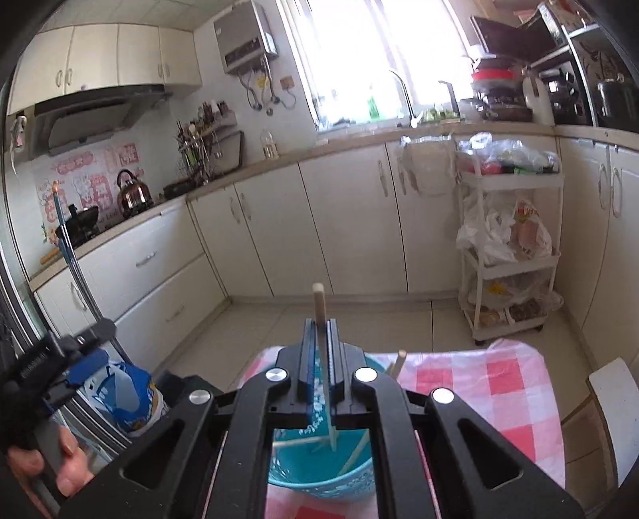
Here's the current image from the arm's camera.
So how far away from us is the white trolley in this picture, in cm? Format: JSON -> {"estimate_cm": 62.5}
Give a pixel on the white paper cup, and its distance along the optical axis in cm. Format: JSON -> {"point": null, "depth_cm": null}
